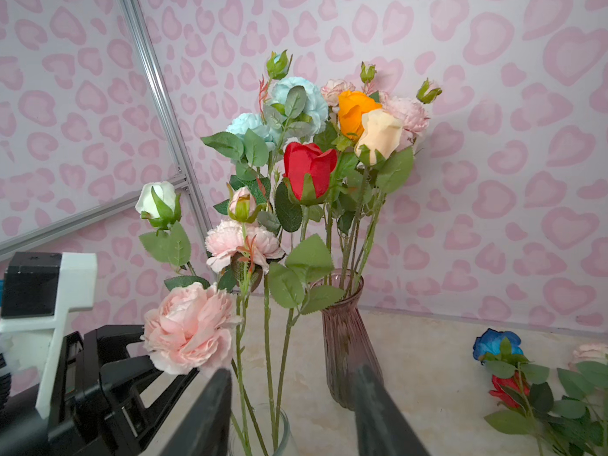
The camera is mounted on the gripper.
**Find the tinted vase. Give the pixel, then the depth in centimetres.**
column 343, row 338, 48.5 cm

**Give the depth of the point at column 512, row 244 relative to the camera. Measure in centimetres.**
58.6 cm

